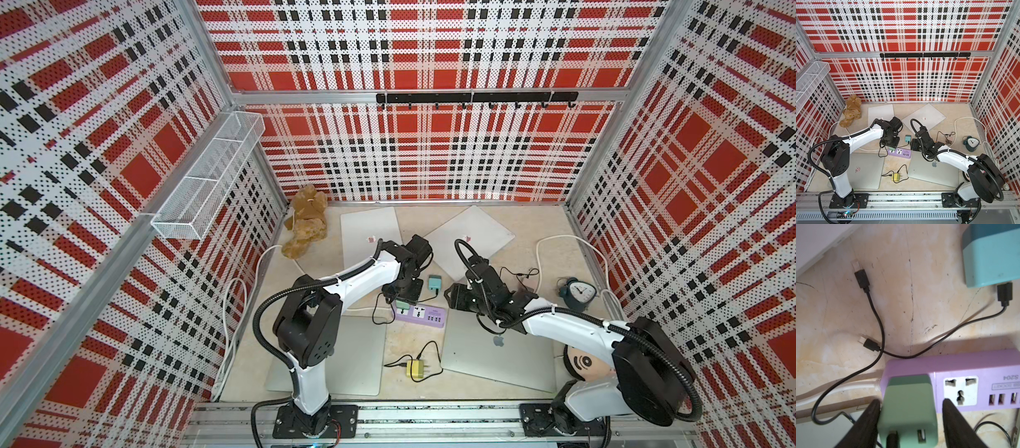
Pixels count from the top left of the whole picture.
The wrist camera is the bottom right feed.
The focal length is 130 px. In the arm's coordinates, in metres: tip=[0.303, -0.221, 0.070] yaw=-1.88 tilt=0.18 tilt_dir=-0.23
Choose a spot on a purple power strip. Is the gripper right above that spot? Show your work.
Purple power strip: pixel (981, 365)
Going straight down, the gripper lands at: (909, 405)
Offset right in the picture ≈ 0.068 m
Offset up in the picture ≈ 0.013 m
Picture right, in the arm's axes = (cos(yaw), sin(yaw)) = (cos(-1.88), sin(-1.88)) = (-0.304, -0.953)
Picture up, in the arm's axes = (-sin(yaw), cos(yaw)) = (0.953, -0.304)
Move = offset right * picture right + offset up * picture up = 0.068 * (-0.304, -0.953) + 0.013 * (0.953, -0.304) = (-0.008, -0.069) m
Target = tip + move = (0.303, -0.221) + (-0.008, -0.069) = (0.295, -0.290) m
Length of the move = sqrt((-0.008)^2 + (-0.069)^2) = 0.069 m
Lined up (within 0.02 m)? 0.069 >= 0.02, so no
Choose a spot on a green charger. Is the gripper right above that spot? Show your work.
Green charger: pixel (907, 419)
Going straight down, the gripper lands at: (909, 405)
Offset right in the picture ≈ -0.002 m
Offset up in the picture ≈ 0.004 m
Picture right, in the arm's axes = (cos(yaw), sin(yaw)) = (cos(-1.88), sin(-1.88)) = (-0.304, -0.953)
Picture up, in the arm's axes = (-sin(yaw), cos(yaw)) = (0.953, -0.304)
Move = offset right * picture right + offset up * picture up = -0.002 * (-0.304, -0.953) + 0.004 * (0.953, -0.304) = (0.004, 0.001) m
Target = tip + move = (0.303, -0.221) + (0.004, 0.001) = (0.307, -0.220) m
Length of the move = sqrt(0.004^2 + 0.001^2) = 0.004 m
Lined up (within 0.02 m)? 0.004 < 0.02, so yes
